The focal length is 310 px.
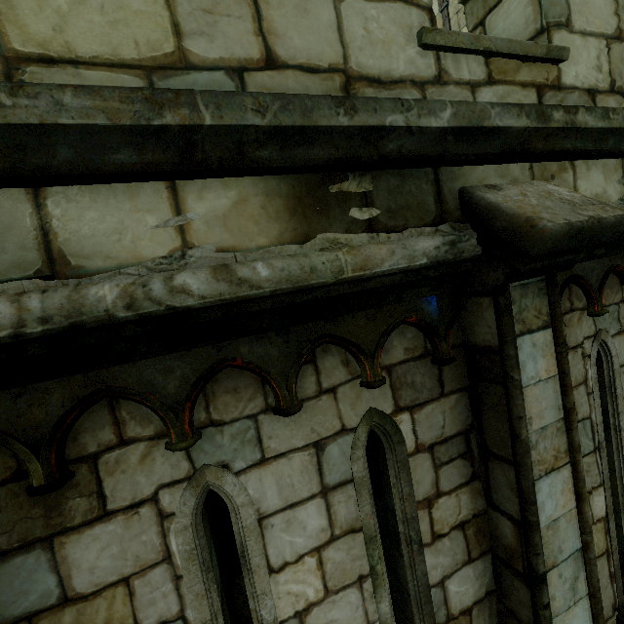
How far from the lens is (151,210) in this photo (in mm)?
1273

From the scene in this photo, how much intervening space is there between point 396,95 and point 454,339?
1.50 metres

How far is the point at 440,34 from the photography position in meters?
1.71

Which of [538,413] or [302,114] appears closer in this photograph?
[302,114]

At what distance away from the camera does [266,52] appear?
142 cm

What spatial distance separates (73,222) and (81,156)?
0.79 ft

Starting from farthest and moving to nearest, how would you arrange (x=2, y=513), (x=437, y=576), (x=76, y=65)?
(x=437, y=576) > (x=2, y=513) > (x=76, y=65)

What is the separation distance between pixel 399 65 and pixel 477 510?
9.30ft

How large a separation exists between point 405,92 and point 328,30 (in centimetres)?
49

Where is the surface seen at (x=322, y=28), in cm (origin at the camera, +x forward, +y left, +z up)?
(153, -5, 139)

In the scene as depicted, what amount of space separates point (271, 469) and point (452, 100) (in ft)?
7.09

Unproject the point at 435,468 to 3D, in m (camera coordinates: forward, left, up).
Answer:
(2.04, -0.81, -1.02)

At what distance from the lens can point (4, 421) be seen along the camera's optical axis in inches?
49.6

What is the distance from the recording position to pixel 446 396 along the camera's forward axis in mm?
2082

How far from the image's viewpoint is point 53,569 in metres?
1.35

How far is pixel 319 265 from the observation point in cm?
149

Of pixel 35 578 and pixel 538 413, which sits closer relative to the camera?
pixel 35 578

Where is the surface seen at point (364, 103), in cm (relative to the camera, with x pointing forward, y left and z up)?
(143, -24, 96)

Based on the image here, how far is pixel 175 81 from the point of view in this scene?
1294 mm

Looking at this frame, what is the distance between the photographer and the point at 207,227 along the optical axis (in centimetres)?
134

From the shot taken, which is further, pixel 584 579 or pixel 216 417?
pixel 584 579

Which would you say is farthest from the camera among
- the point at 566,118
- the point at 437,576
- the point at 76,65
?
the point at 437,576

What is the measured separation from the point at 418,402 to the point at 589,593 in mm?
1824
